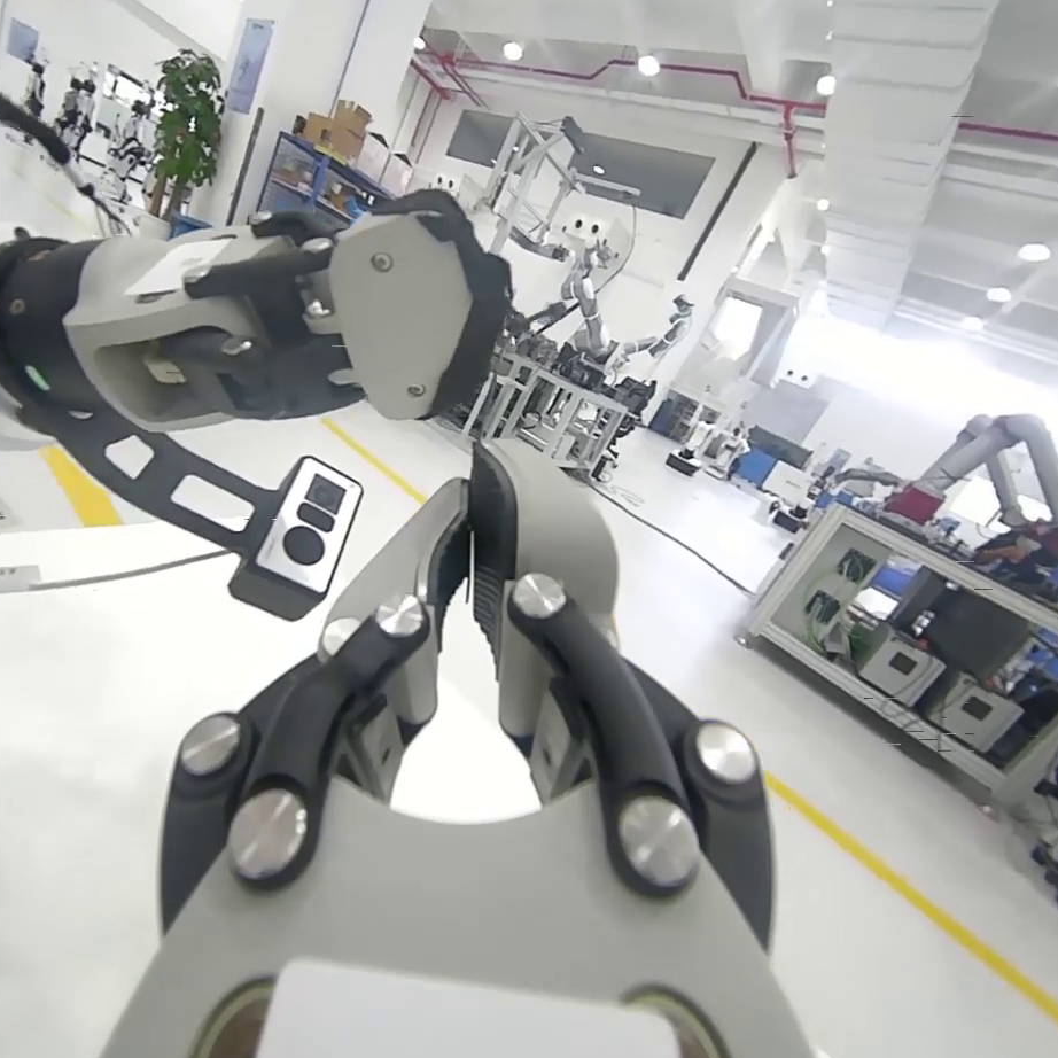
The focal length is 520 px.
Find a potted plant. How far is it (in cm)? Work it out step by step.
Position in the image: (186, 157)
Endpoints: (156, 133), (221, 139)
Apparent size = sqrt((221 - 156)^2 + (139 - 133)^2) = 65 px
Real size: about 48.8 cm
Distance from the camera = focal length * real size / apparent size = 520 * 48.8 / 65 = 390.4 cm
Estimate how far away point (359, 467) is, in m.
2.72
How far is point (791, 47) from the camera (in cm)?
403.1
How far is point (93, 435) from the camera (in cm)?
18.6
